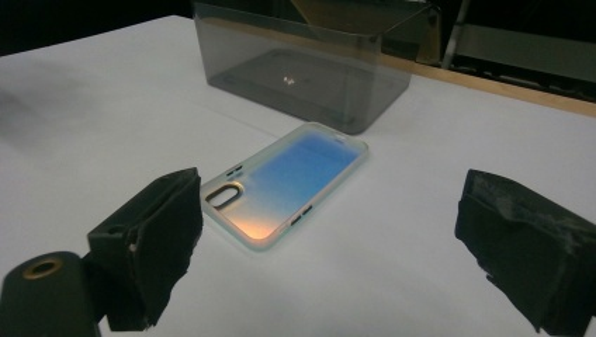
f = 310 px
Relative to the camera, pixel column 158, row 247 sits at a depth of 6.6 cm.
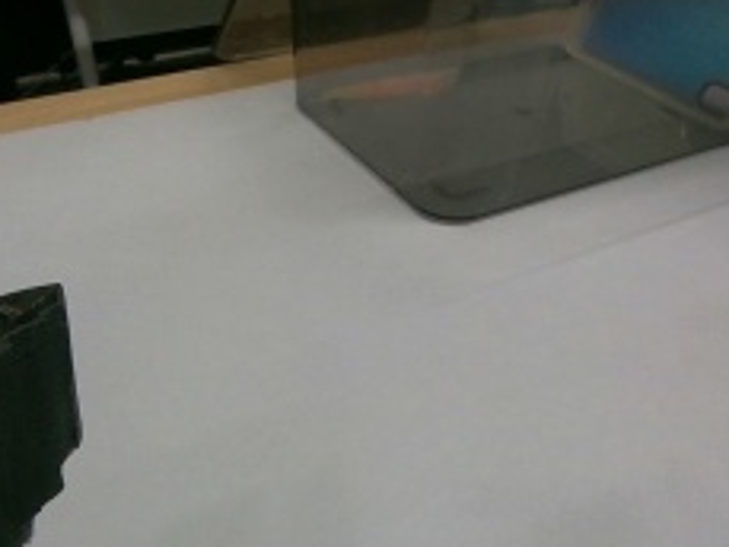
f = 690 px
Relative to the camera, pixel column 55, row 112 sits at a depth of 43.5 cm.
